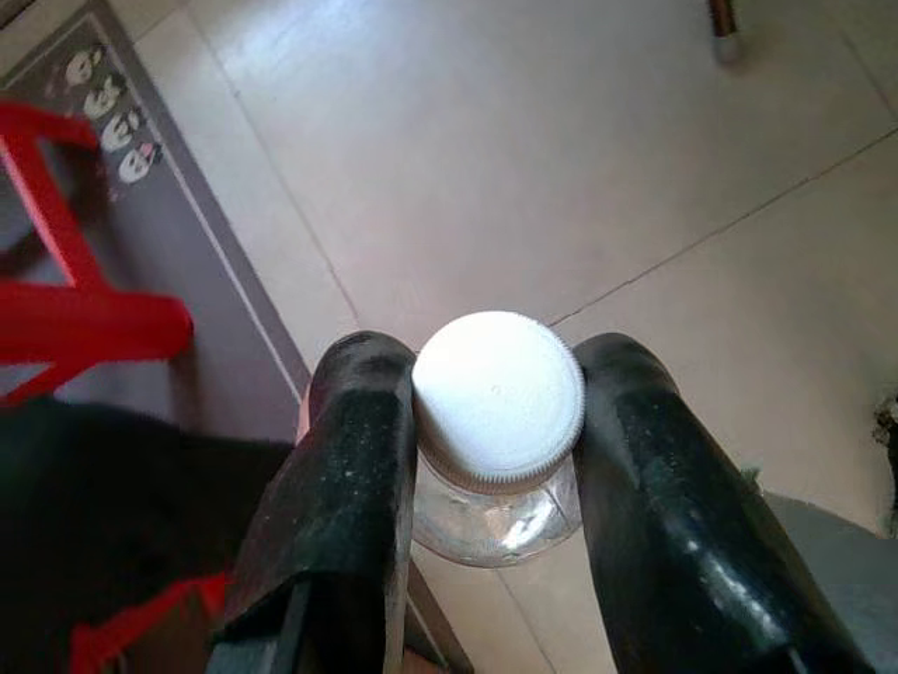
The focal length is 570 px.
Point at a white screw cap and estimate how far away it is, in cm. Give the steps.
Pixel: (501, 398)
Endpoints: (498, 312), (498, 492)
Apparent size = 492 - 312 = 180 px
Actual size ≈ 2.8 cm
Depth = focal length · actual size / apparent size = 570 · 2.8 / 180 = 8.9 cm
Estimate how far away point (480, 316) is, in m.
0.091
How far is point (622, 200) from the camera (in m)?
0.628
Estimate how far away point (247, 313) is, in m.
0.727
